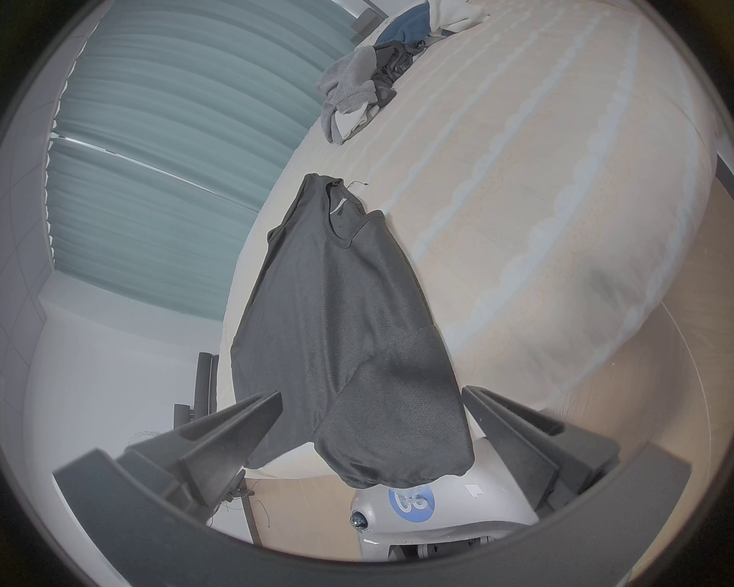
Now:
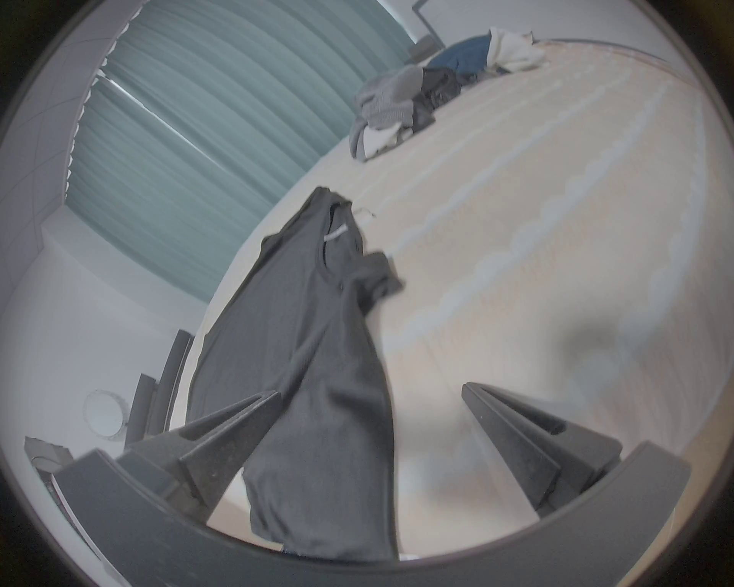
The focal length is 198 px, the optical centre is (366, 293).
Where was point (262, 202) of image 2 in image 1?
[248, 209]
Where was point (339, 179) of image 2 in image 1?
[323, 164]
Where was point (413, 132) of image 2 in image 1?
[379, 107]
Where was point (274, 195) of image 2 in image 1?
[258, 198]
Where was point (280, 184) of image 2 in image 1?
[261, 187]
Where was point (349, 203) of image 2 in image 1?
[340, 180]
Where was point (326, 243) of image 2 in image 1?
[331, 217]
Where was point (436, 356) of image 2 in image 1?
[438, 259]
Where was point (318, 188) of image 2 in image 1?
[307, 176]
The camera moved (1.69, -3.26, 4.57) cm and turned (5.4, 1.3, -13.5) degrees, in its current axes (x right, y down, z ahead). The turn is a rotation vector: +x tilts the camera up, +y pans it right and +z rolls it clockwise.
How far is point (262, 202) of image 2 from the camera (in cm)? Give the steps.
In image 1: (248, 209)
Lens distortion: too large to triangulate
Depth ≈ 146.9 cm
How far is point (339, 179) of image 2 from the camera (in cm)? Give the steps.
In image 1: (323, 164)
Lens distortion: too large to triangulate
Depth ≈ 41.4 cm
